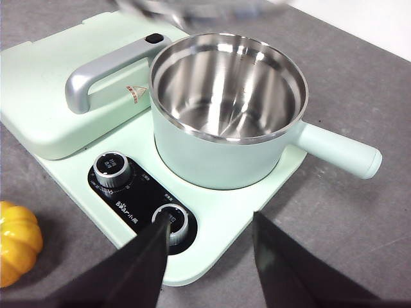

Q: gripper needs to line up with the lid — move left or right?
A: left
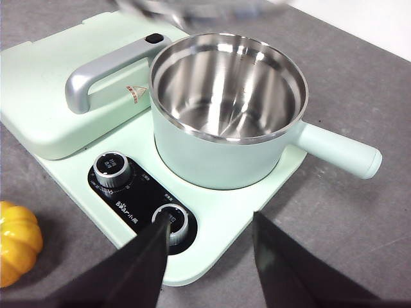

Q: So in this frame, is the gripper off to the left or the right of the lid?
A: right
